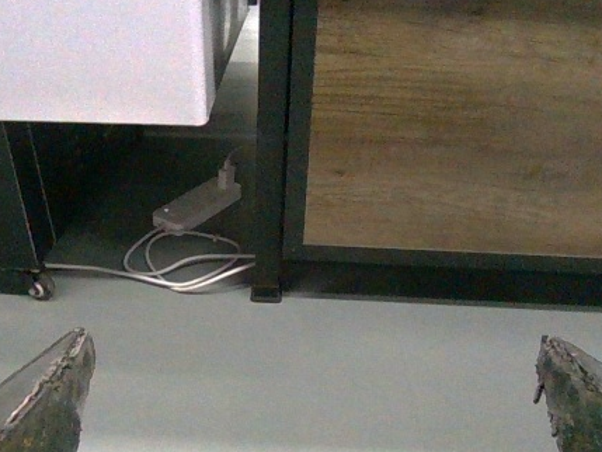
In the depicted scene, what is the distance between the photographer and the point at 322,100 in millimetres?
790

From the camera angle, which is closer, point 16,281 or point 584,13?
point 584,13

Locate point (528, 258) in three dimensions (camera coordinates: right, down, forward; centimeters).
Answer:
(37.1, 5.4, 93.7)

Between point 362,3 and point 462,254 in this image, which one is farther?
point 462,254

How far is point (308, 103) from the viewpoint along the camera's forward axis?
78.5 cm

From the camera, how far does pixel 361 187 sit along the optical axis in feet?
2.826

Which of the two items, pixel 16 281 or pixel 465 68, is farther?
pixel 16 281

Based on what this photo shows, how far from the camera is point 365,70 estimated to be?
30.28 inches

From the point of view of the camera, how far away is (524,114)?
2.631 feet

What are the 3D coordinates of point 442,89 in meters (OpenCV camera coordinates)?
(0.193, -0.188, 0.782)

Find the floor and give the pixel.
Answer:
(378, 397)

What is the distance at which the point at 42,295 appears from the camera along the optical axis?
917 millimetres

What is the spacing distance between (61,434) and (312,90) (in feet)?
2.398

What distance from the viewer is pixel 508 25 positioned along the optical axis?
2.425 feet

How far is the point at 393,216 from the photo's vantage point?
2.924 feet

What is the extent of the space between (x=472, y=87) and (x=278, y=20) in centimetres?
28.0

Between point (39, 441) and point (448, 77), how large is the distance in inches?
30.35

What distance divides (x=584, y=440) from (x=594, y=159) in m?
0.853
